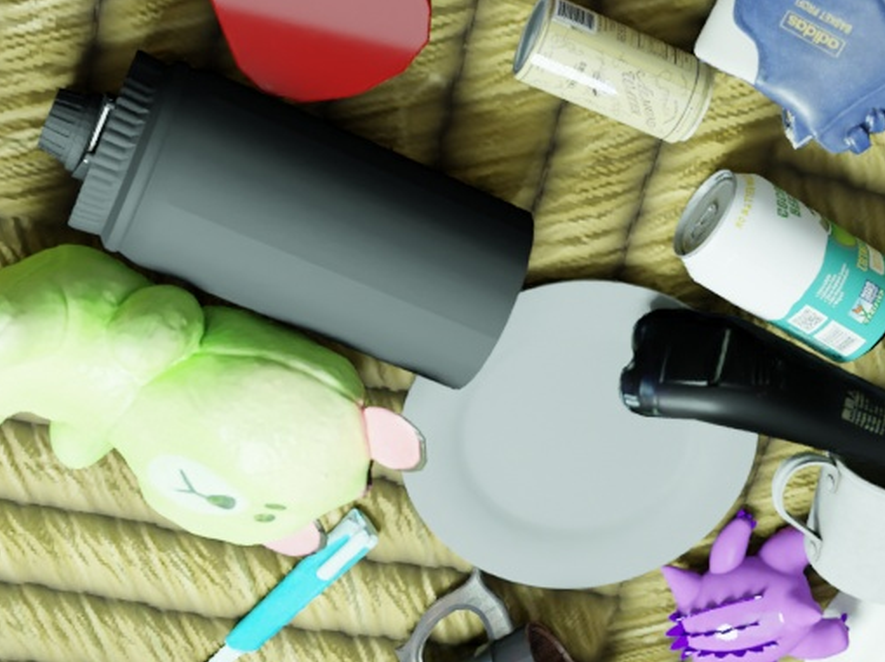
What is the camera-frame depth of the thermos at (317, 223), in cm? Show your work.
Edge pixels: (48, 114), (511, 311)
Actual size parallel to the image plane ≈ 21.3 cm
Size in pixels = √((511 − 48)² + (311 − 114)²) = 503 px
Focal length ≈ 1600 px
Distance = focal length × actual size / size in pixels = 1600 × 21.3 / 503 = 67.8 cm
